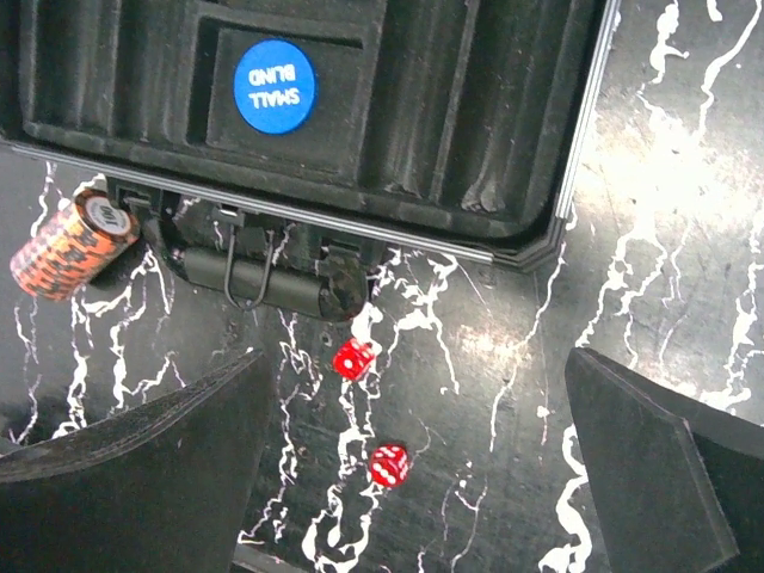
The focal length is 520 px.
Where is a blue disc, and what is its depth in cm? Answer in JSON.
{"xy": [276, 78], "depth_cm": 28.0}
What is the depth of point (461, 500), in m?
0.31
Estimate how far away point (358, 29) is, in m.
0.26
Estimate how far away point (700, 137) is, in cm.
24.7
